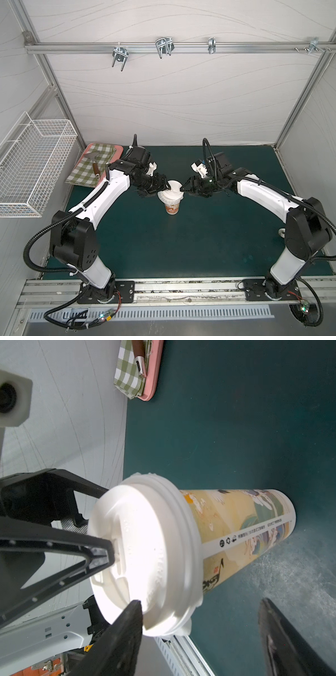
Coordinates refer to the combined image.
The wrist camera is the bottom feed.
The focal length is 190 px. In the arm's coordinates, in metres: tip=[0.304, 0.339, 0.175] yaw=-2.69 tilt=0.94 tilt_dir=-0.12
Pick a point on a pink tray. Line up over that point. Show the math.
Pink tray: pixel (155, 378)
Going straight down, the gripper lands at: (195, 612)
Error right in the image ~ -0.295 m
Error up in the image ~ 0.302 m
Image right, in the arm's axes = (cos(yaw), sin(yaw)) = (cos(-2.69), sin(-2.69)) = (-0.900, -0.436)
Image up, in the arm's axes = (-sin(yaw), cos(yaw)) = (0.436, -0.900)
Move = error right * image right + error up * image up = -0.295 * (-0.900, -0.436) + 0.302 * (0.436, -0.900) = (0.397, -0.143) m
Goal = tip + move = (0.304, 0.339) + (0.397, -0.143) = (0.701, 0.196) m
Distance to move = sqrt(0.397**2 + (-0.143)**2) = 0.422 m
Lined up before the move (within 0.02 m)? 0.422 >= 0.02, so no
